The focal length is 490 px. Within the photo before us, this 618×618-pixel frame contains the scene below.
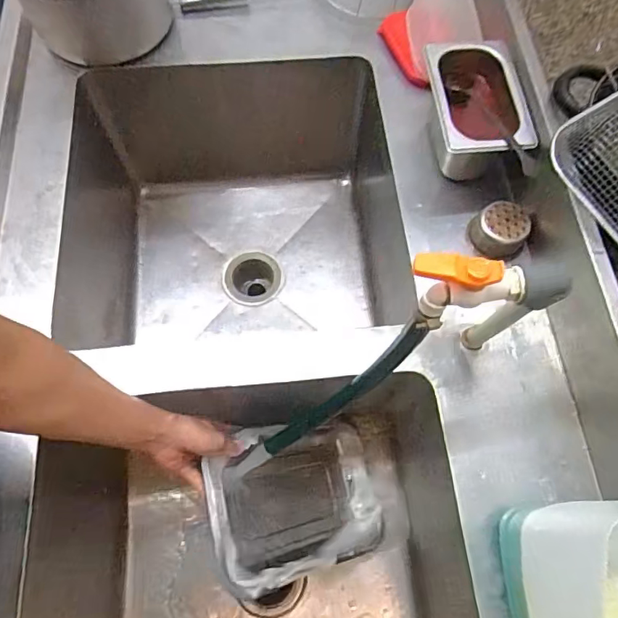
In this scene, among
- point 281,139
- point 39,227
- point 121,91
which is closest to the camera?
point 39,227

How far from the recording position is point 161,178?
1011 mm

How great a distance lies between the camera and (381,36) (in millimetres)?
789

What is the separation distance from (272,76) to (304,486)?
2.192 feet

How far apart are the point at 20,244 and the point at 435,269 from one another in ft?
1.83

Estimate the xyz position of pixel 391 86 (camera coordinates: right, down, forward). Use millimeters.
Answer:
(132, -355, 786)

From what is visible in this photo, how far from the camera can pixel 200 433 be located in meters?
0.61

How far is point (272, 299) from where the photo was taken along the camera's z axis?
954 mm

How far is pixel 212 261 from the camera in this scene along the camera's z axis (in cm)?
98.2

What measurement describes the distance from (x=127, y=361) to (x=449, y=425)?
0.61 m

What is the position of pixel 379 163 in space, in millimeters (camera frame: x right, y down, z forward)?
(146, -302, 1019)

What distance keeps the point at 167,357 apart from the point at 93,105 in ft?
1.50

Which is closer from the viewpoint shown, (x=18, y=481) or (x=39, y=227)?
(x=18, y=481)

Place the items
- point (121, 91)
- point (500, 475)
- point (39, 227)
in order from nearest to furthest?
point (500, 475), point (39, 227), point (121, 91)

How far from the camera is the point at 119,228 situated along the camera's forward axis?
1.02 metres

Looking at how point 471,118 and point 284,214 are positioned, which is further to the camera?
point 284,214

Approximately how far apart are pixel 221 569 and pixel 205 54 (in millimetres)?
743

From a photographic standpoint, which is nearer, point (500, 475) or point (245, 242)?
point (500, 475)

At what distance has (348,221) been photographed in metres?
1.02

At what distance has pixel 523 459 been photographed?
1.795 feet

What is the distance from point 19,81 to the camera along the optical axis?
752 millimetres

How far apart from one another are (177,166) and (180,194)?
57mm

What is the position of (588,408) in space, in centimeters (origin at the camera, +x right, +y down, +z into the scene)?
(31.8, 11.3, 56.0)
